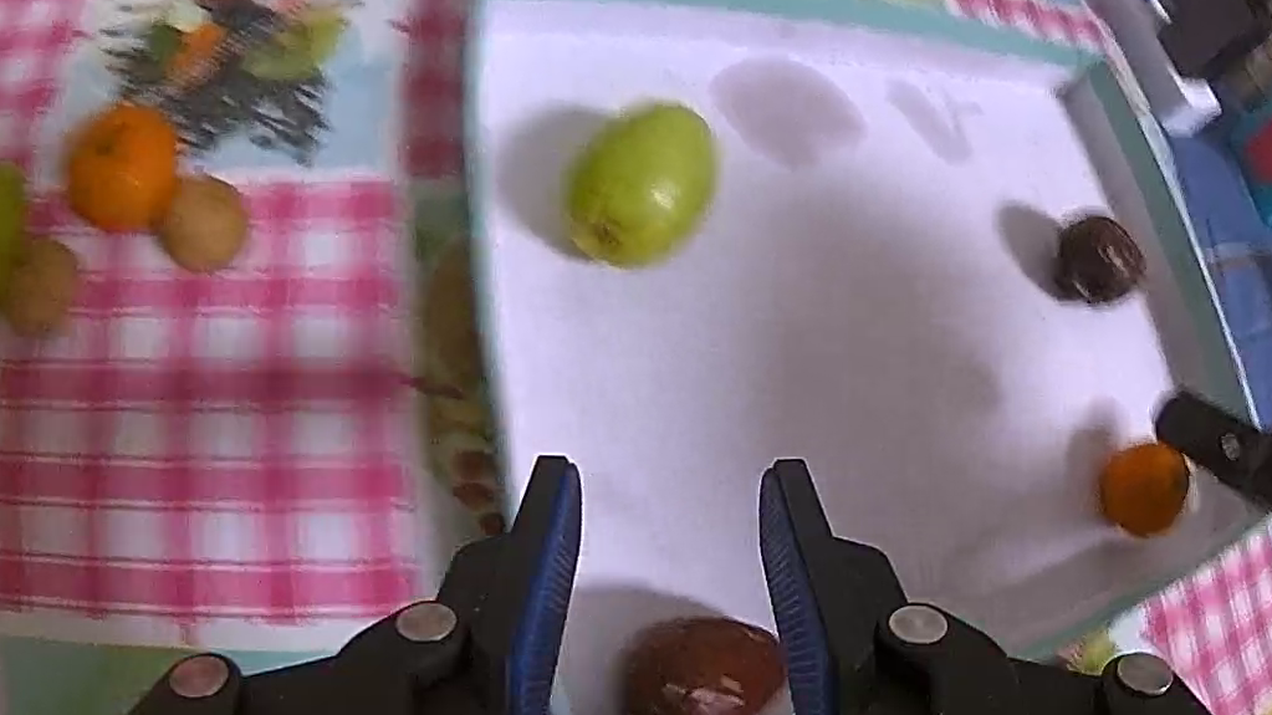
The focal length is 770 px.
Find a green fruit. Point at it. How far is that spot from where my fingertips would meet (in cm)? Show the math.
Where the fingertips would meet: at (660, 476), depth: about 13.1 cm
Green fruit: at (645, 179), depth: about 19.5 cm
Forward = object depth - fingertip depth = 19.5 - 13.1 = 6.4 cm
Right of the fingertips: about -0.4 cm
Down from the fingertips: about -6.0 cm
Distance = sqrt(forward^2 + right^2 + down^2) = sqrt(6.4^2 + (-0.4)^2 + (-6.0)^2) = 8.8 cm
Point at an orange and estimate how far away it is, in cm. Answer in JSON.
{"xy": [127, 151], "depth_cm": 16.4}
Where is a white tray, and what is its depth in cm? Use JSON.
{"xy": [859, 313], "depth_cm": 24.1}
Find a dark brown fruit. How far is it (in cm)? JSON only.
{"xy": [700, 678], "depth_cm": 15.4}
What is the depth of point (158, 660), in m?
0.139
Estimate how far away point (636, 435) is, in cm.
20.1
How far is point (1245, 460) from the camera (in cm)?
16.1
